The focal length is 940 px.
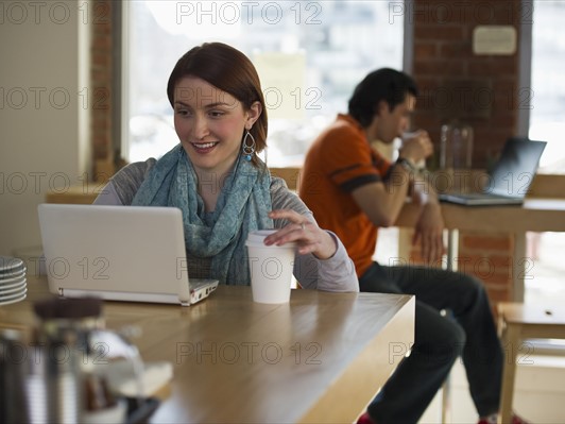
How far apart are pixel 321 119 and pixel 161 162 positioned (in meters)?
2.18

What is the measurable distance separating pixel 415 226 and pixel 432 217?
7cm

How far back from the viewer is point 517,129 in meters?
4.10

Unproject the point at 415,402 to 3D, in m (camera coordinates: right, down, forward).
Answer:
(0.42, 0.59, 2.93)

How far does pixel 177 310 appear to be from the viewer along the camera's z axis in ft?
5.68

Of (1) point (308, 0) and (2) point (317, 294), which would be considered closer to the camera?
(2) point (317, 294)

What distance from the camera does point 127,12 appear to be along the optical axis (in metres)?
4.49

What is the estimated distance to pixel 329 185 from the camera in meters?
3.14

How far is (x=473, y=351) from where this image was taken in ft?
10.5

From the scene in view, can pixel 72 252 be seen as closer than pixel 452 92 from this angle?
Yes

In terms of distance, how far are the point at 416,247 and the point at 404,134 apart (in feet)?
2.43

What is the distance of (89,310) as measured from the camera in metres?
0.84

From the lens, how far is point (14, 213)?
4.32 meters

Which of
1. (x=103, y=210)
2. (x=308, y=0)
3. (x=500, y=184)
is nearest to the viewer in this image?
(x=103, y=210)

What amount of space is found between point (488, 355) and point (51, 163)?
7.23ft

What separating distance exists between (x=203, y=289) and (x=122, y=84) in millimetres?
2871

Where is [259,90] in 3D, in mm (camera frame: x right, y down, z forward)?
(-55, -294, 2273)

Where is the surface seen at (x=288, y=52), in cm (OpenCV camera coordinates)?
(3, -74, 436)

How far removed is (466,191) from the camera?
3.91 m

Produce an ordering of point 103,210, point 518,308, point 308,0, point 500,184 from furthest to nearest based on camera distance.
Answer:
point 308,0
point 500,184
point 518,308
point 103,210

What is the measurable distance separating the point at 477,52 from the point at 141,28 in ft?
5.23

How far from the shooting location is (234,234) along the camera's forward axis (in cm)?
211

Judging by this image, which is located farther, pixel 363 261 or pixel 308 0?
pixel 308 0
